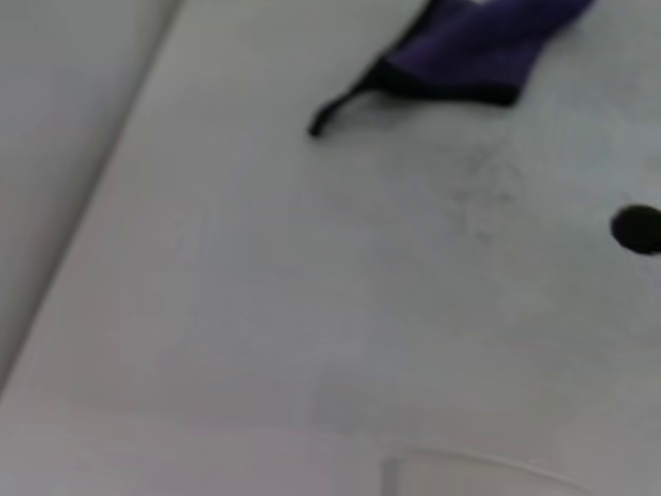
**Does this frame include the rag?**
Yes

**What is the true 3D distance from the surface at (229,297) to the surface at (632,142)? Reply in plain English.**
Taking depth into account, the surface at (229,297) and the surface at (632,142) are 10in apart.

